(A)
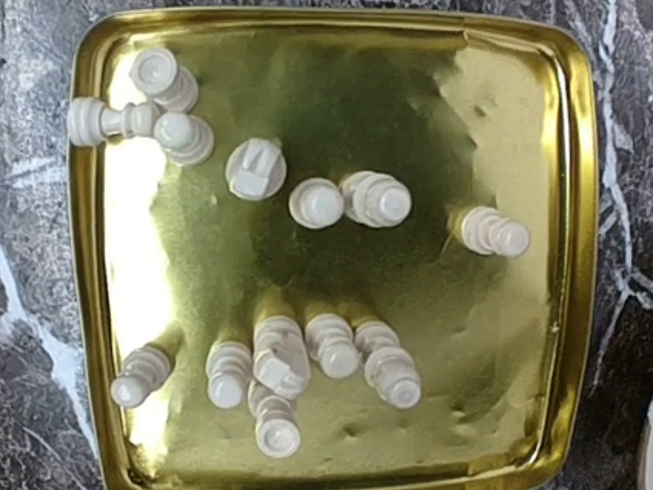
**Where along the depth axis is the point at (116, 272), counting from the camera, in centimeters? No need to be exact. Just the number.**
17

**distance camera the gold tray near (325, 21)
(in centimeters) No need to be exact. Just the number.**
16

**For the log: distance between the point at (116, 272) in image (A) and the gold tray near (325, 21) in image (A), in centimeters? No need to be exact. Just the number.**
11

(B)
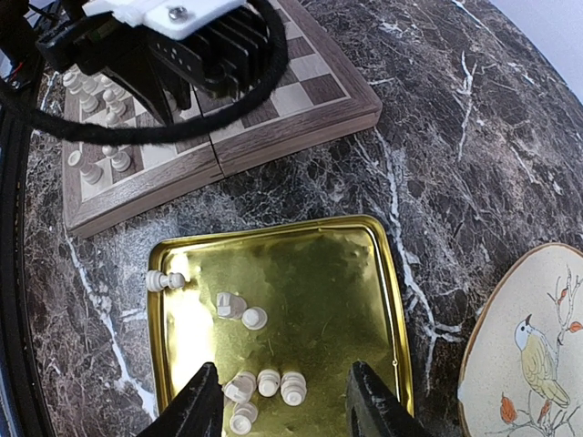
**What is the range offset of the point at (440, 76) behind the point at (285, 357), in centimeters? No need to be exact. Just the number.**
8

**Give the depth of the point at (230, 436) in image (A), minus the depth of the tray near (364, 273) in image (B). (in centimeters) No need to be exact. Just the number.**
-4

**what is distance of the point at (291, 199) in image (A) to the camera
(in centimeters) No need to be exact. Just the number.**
17

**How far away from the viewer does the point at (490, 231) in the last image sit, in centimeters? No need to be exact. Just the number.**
22

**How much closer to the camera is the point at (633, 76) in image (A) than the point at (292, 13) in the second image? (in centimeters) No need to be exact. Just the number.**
11

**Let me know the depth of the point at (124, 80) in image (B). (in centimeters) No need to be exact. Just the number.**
14

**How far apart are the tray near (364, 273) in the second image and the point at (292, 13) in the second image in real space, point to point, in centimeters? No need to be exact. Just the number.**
28

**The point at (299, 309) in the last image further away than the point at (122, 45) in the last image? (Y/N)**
Y

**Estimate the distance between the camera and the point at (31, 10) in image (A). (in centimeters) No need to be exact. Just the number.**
15

